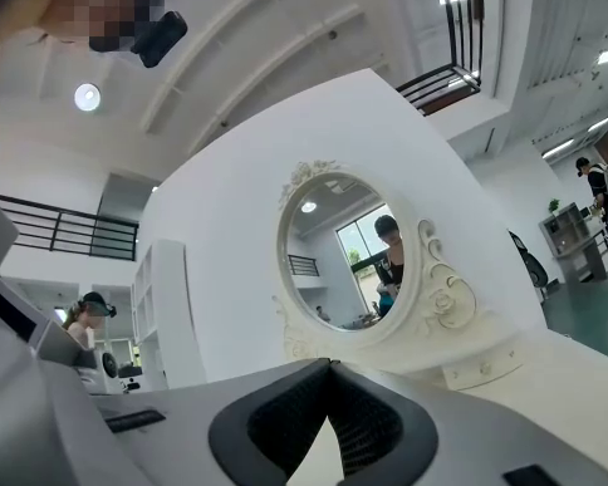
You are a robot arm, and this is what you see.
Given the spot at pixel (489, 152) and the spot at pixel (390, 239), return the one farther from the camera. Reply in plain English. That's the spot at pixel (489, 152).
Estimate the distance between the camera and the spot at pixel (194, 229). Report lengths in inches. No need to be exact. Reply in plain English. Close to 53 inches.
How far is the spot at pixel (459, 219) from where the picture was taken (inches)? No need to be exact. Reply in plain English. It's roughly 16 inches from the lens.
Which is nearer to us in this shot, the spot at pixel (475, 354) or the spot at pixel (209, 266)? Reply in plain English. Pretty sure it's the spot at pixel (475, 354).
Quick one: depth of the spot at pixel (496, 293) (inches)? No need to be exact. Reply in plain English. The spot at pixel (496, 293) sits about 13 inches away.
